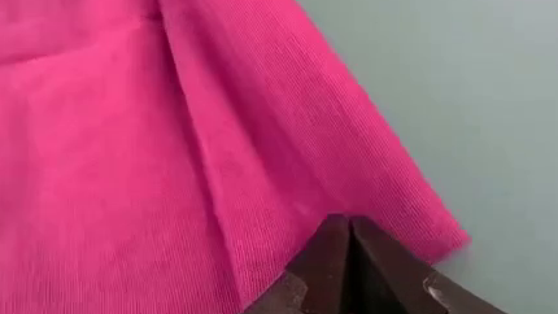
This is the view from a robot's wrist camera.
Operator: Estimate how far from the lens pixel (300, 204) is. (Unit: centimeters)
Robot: 13.1 cm.
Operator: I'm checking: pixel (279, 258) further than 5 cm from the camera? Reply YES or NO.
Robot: YES.
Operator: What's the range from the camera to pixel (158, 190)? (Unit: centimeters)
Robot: 14.3 cm.
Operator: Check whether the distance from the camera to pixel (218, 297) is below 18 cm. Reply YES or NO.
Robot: YES.
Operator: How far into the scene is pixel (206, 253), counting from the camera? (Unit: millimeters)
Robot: 133 mm.
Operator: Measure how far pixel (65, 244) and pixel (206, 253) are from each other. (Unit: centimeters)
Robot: 4.6 cm.
